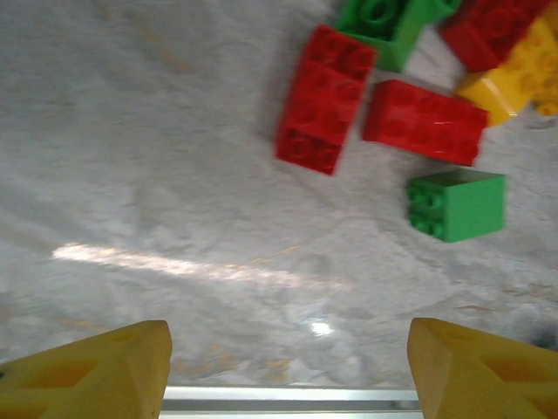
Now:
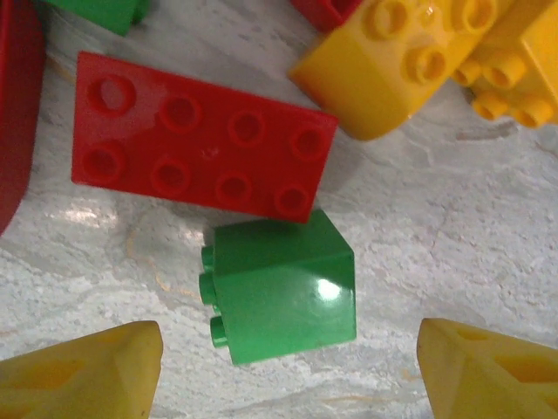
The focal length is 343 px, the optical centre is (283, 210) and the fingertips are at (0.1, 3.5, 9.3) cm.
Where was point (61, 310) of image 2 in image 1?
[325, 232]
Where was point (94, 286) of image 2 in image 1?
[345, 216]
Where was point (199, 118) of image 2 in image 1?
[437, 109]
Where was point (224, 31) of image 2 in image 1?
[426, 73]
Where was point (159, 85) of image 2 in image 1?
[419, 93]
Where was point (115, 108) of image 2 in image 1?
[400, 103]
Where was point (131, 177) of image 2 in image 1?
[402, 137]
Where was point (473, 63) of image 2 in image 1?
[544, 86]
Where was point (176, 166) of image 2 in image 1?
[425, 132]
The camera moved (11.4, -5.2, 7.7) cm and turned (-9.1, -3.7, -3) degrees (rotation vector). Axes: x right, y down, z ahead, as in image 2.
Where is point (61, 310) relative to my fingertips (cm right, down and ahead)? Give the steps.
Match in image 1: (325, 232)
Lens distortion: small
Without the rotation = (325, 232) rotated by (9.1, 3.7, 3) degrees = (348, 180)
Parallax in x = 348 - 61 = 287 px
Pixels from centre = 348 - 283 = 65 px
Depth = (focal length * move right - pixels from centre * move ahead) / parallax = (343 * 11.4 - 65 * 7.7) / 287 = (3910.2 - 500.5) / 287 = 3409.7 / 287 = 11.9 cm
Right of the camera = (x - centre x) * depth / focal length = (61 - 283) * 11.9 / 343 = -7.7 cm
Down from the camera = (y - centre y) * depth / focal length = (310 - 210) * 11.9 / 343 = 3.5 cm
Offset = (right, down, depth) - fingertips = (-7.7, 3.5, 11.9) - (0.1, 3.5, 9.3) = (-7.8, 0.0, 2.6) cm
Between the fingers? no
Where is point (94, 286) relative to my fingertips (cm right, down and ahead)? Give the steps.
Match in image 1: (345, 216)
Lens distortion: small
Without the rotation = (345, 216) rotated by (9.1, 3.7, 3) degrees = (370, 165)
Parallax in x = 370 - 94 = 276 px
Pixels from centre = 370 - 283 = 87 px
Depth = (focal length * move right - pixels from centre * move ahead) / parallax = (343 * 11.4 - 87 * 7.7) / 276 = (3910.2 - 669.9) / 276 = 3240.3 / 276 = 11.7 cm
Right of the camera = (x - centre x) * depth / focal length = (94 - 283) * 11.7 / 343 = -6.4 cm
Down from the camera = (y - centre y) * depth / focal length = (286 - 210) * 11.7 / 343 = 2.6 cm
Offset = (right, down, depth) - fingertips = (-6.4, 2.6, 11.7) - (0.1, 3.5, 9.3) = (-6.5, -0.9, 2.4) cm
Between the fingers? no
